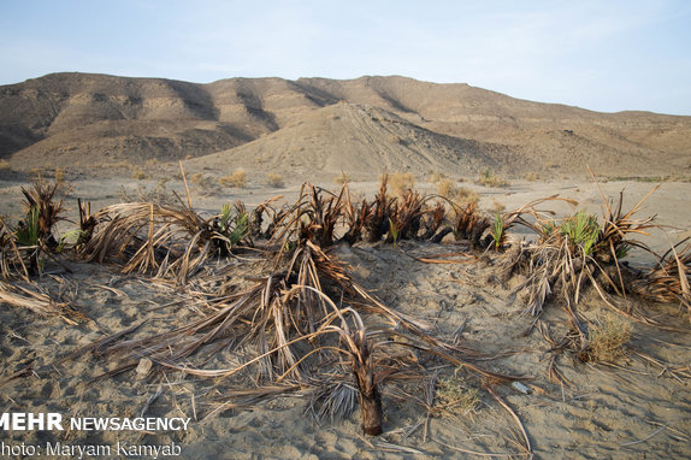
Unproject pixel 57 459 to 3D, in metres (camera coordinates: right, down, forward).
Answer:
(-1.18, 0.94, 1.53)

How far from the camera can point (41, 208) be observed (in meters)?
2.99

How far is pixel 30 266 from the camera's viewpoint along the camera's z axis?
9.02ft

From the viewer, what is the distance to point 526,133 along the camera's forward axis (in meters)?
38.8

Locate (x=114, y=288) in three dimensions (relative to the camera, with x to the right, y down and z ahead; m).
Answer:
(-1.70, 0.43, 2.78)

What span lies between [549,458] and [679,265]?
206 centimetres

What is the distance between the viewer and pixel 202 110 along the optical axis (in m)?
57.0

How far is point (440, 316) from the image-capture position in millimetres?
2814

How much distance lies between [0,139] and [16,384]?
46.6 metres

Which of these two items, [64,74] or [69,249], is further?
[64,74]

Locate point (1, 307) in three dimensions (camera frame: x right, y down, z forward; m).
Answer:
(-2.18, 0.49, 2.37)

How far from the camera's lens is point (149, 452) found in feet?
5.28

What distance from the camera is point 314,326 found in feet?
7.99

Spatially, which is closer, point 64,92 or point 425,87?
point 64,92

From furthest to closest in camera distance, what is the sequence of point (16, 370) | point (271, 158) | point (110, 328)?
point (271, 158) → point (110, 328) → point (16, 370)

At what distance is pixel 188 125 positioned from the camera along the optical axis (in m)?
48.9

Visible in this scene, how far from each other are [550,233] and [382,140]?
24051 mm

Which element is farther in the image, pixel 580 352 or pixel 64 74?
pixel 64 74

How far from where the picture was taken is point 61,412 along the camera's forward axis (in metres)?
1.75

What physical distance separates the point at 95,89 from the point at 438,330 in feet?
209

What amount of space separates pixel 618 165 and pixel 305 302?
133ft

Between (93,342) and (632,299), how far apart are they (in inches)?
153

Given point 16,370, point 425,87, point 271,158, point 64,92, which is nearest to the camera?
point 16,370
